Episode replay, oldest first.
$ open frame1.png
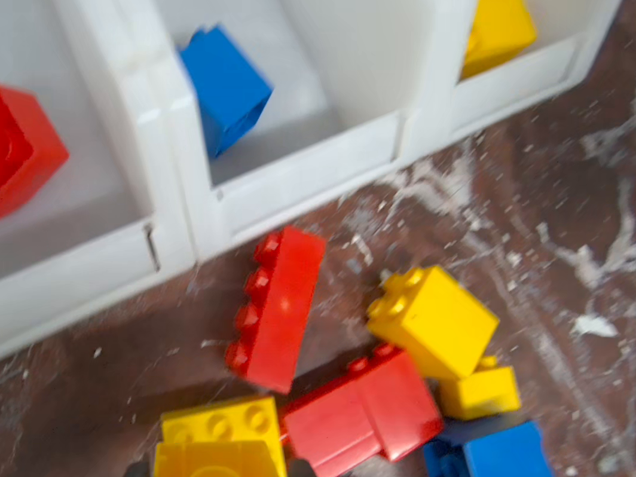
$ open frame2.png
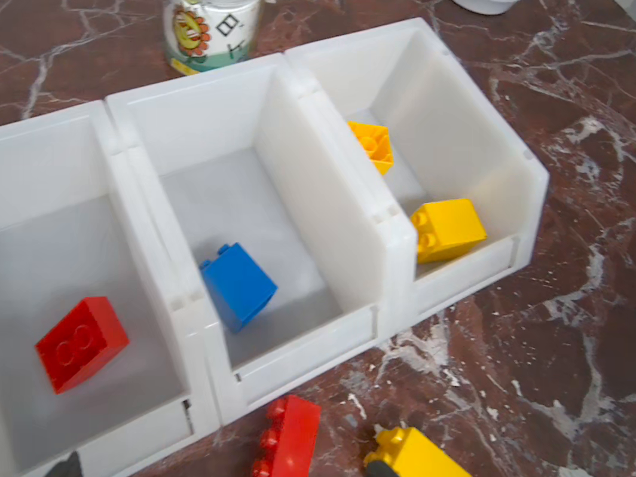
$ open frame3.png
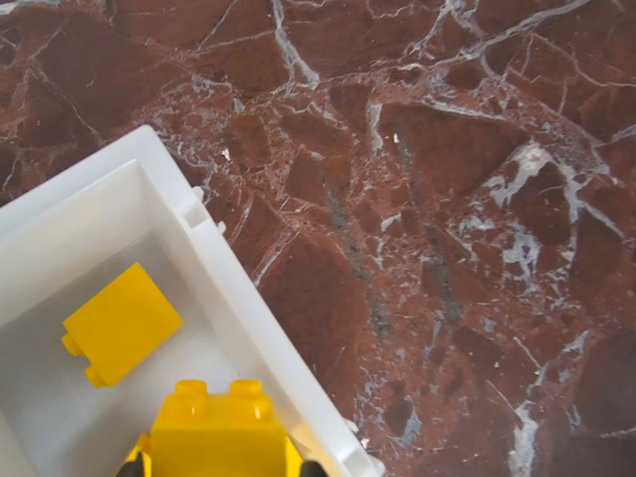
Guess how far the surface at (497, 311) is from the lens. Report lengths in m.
approx. 0.252 metres
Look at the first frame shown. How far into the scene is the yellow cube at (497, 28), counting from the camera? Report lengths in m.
approx. 0.250 metres
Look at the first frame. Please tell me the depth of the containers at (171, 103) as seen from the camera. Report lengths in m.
approx. 0.118 metres
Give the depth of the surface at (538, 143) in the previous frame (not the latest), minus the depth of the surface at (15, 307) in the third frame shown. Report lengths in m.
0.289 metres
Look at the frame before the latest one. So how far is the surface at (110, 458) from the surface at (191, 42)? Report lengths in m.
approx. 0.282 metres
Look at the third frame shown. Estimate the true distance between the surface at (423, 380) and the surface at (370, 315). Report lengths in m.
approx. 0.041 metres
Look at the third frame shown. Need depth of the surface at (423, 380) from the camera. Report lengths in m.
approx. 0.228 metres
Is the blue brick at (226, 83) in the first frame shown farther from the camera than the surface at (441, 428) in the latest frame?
no
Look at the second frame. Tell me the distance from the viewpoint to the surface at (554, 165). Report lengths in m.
approx. 0.434 metres
